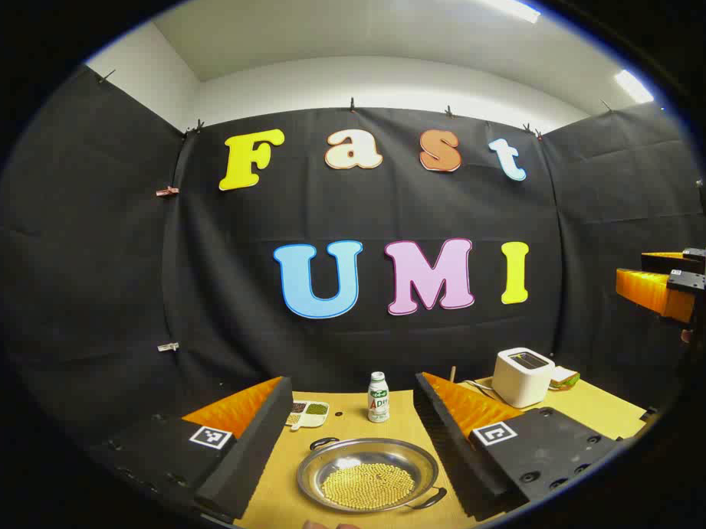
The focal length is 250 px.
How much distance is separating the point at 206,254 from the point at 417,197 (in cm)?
87.1

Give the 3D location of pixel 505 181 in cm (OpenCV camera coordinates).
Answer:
(71.1, -44.1, 92.3)

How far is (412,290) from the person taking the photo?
893 mm

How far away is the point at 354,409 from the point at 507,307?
0.765 metres

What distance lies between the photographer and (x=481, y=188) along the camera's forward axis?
0.922 meters

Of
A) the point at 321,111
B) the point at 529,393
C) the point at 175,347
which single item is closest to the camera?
the point at 529,393

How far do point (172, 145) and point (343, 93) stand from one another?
0.891m

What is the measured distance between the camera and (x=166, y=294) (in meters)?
0.794

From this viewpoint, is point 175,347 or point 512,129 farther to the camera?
point 512,129

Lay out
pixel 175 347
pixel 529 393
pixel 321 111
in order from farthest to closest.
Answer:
pixel 321 111
pixel 175 347
pixel 529 393

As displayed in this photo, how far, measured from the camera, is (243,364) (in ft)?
2.736

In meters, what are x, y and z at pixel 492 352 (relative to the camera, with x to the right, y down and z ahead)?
(0.604, 0.428, 0.873)

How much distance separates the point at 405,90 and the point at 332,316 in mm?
1322

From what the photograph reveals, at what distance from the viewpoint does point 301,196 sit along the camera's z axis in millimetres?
891

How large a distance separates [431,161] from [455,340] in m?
0.843

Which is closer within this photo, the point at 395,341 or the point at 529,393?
the point at 529,393

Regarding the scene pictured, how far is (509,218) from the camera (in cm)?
90.8

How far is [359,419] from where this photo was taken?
61.1cm

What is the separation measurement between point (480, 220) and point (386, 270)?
0.472 meters

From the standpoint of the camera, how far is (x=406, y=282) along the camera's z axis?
89.4cm

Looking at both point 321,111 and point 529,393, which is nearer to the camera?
point 529,393

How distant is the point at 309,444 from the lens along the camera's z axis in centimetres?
48.3

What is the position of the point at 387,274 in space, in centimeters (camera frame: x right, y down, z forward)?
(12.7, 4.1, 89.2)
